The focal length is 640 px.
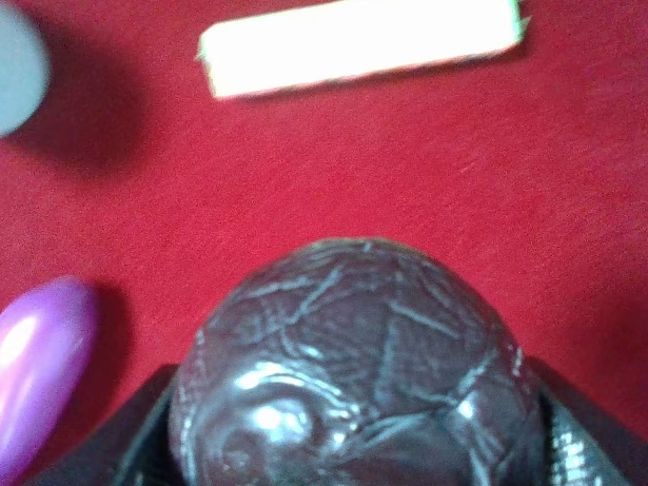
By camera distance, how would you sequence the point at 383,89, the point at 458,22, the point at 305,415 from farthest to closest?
the point at 383,89 > the point at 458,22 > the point at 305,415

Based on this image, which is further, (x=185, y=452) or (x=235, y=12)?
(x=235, y=12)

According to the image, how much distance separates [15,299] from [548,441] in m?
0.31

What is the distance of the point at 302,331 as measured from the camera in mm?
84

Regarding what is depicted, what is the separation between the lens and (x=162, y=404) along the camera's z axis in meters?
0.09

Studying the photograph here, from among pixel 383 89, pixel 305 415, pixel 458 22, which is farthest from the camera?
pixel 383 89

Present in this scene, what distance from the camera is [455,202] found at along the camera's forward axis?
0.943 ft

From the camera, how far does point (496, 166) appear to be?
281 mm

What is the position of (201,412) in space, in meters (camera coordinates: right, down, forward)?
(-0.016, 0.022, 0.085)

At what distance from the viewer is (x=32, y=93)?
0.31 metres

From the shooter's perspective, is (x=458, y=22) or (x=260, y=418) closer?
(x=260, y=418)

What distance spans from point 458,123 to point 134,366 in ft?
0.66

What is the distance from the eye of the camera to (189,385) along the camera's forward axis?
9.0cm

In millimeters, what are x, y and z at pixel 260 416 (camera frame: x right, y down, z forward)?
(-8, 22, 80)

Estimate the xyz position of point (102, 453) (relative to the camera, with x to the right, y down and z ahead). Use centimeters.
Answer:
(-2.7, 2.5, 7.8)

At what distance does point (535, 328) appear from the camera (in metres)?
0.29

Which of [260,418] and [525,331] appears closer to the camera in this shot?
[260,418]

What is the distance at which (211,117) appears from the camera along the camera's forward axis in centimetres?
29.7

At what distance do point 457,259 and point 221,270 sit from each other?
0.11 meters

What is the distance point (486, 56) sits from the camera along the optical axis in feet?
0.89

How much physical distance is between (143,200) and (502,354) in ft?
0.83

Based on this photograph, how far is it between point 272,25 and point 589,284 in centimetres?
17.8

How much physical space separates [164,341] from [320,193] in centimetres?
11.1
